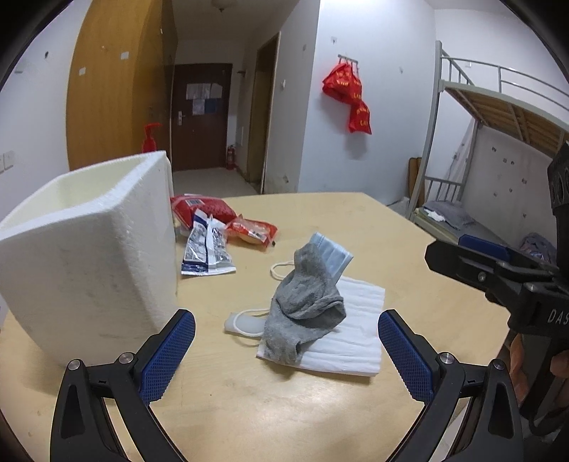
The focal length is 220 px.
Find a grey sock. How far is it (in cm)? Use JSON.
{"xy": [306, 306], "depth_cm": 21.0}
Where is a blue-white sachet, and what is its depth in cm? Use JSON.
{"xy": [208, 249], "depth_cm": 30.4}
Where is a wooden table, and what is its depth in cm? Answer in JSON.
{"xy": [285, 409], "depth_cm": 14.9}
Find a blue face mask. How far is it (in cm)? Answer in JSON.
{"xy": [331, 254], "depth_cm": 23.0}
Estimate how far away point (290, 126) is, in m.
1.683
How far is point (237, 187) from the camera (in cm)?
287.1
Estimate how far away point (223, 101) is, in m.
3.156
